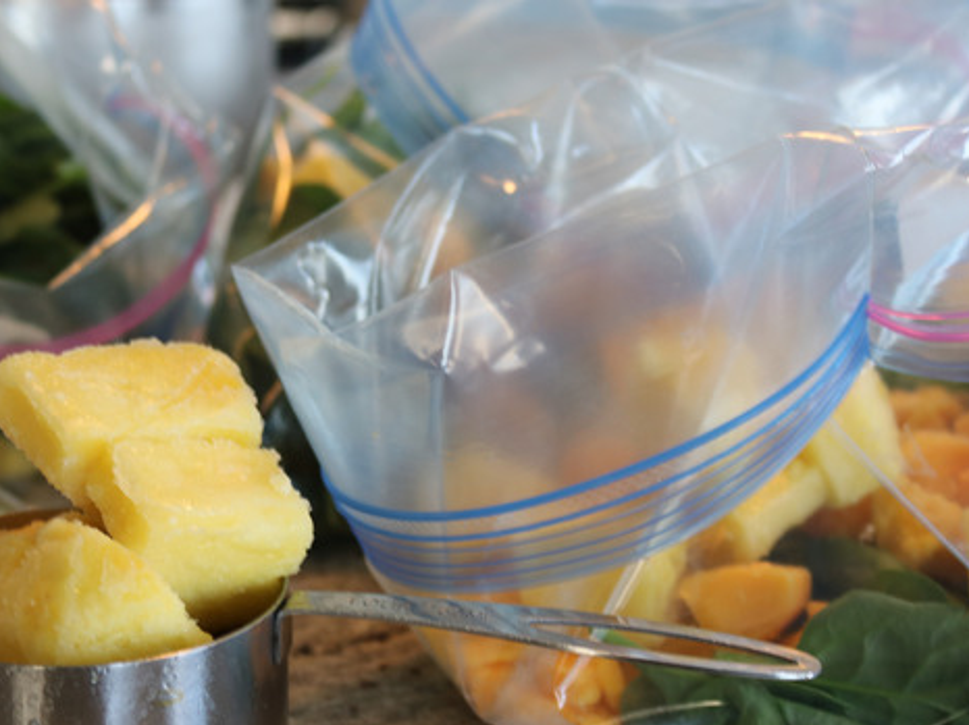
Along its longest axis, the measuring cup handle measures 4 inches.
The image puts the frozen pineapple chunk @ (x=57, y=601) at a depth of 18 inches.
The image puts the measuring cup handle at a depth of 19 inches.
